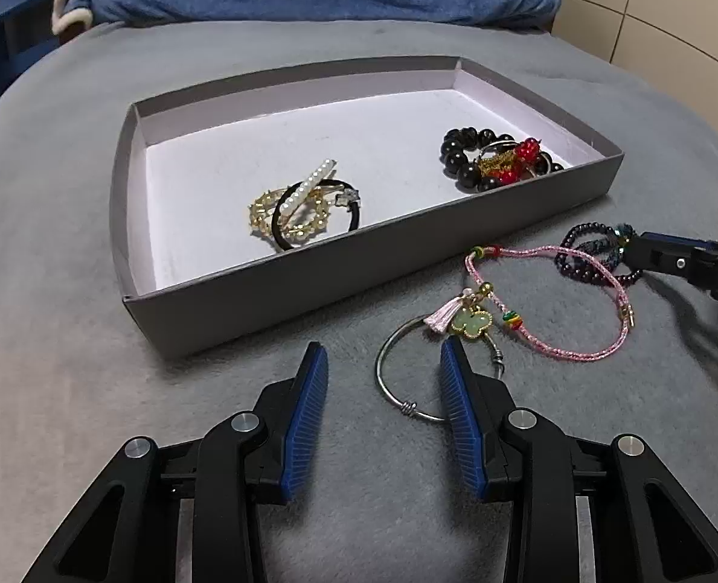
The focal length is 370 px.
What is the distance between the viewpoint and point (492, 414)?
0.267ft

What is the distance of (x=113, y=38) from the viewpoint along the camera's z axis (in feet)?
1.62

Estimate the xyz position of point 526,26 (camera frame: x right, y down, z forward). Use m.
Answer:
(0.460, -0.737, 0.766)

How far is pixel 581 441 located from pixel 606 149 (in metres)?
0.23

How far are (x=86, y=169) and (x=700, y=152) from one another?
2.332ft

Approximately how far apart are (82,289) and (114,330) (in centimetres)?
3.6

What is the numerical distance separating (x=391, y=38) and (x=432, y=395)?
56.5 cm

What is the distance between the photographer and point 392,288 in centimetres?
15.2

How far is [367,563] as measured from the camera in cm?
8.5

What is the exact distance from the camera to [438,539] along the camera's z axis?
9.0cm

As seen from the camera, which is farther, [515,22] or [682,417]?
[515,22]

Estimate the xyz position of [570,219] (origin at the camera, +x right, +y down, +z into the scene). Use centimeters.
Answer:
(12.6, -4.1, 19.4)

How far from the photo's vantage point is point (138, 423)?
107mm

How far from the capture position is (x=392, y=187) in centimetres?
19.9

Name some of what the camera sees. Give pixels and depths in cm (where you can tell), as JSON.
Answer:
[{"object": "grey-covered bed", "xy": [56, 403]}, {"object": "pink cord bracelet", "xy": [561, 353]}, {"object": "pink tassel", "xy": [441, 315], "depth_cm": 14.0}, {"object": "black hair tie", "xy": [347, 215]}, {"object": "shallow grey tray", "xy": [241, 306], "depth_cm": 11.9}, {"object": "black bead bracelet", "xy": [462, 159]}]

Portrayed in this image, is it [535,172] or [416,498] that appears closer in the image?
[416,498]

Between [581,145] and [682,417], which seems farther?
[581,145]

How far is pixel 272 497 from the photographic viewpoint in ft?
0.22
